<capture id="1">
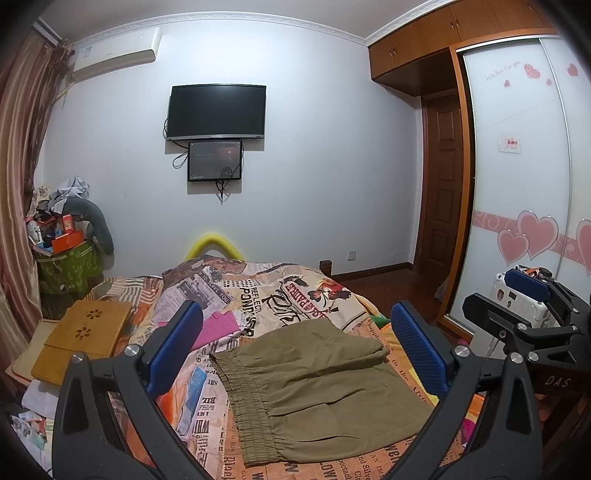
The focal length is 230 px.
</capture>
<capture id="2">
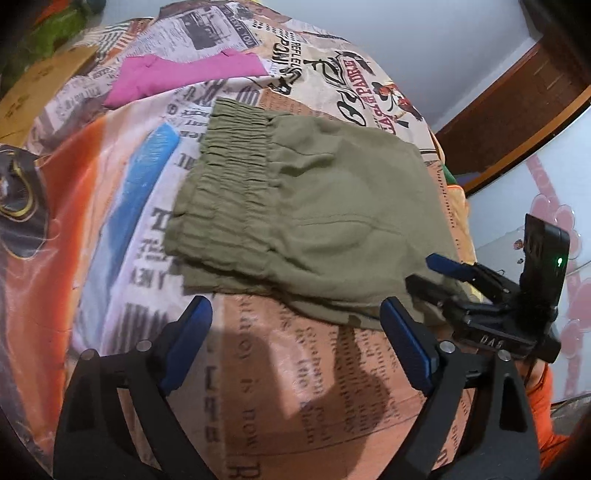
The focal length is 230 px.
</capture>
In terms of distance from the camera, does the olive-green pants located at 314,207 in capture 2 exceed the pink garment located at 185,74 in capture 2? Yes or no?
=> no
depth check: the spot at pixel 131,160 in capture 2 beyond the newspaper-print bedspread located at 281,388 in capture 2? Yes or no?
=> yes
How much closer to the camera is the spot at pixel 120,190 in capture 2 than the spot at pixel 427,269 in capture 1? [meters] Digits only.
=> 2.1
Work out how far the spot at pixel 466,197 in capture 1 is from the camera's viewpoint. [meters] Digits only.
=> 1.1
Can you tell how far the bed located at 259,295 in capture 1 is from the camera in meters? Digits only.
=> 0.8
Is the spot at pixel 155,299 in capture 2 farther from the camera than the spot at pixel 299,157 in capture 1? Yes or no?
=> no
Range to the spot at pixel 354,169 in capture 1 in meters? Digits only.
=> 2.0
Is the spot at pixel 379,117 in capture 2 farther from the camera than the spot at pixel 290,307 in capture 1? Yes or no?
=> no
